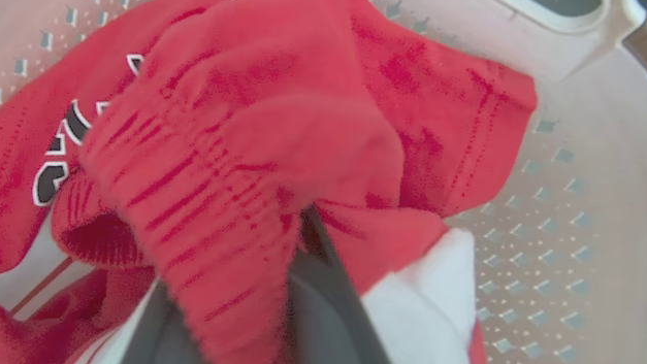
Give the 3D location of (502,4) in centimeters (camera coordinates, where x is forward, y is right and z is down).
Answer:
(16.9, 5.9, -5.9)

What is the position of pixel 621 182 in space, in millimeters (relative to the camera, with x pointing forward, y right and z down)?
(177, 97, -1)

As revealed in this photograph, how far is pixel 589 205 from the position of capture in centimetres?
18.6

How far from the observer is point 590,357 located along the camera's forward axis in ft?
0.57

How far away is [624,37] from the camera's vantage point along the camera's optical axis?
15.3cm

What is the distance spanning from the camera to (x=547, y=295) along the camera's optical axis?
0.19 m

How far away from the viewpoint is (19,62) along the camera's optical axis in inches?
5.72

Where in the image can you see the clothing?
[241, 102]

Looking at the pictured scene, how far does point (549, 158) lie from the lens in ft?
0.64

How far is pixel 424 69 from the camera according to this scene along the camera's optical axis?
0.559ft

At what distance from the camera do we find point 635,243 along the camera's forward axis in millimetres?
173
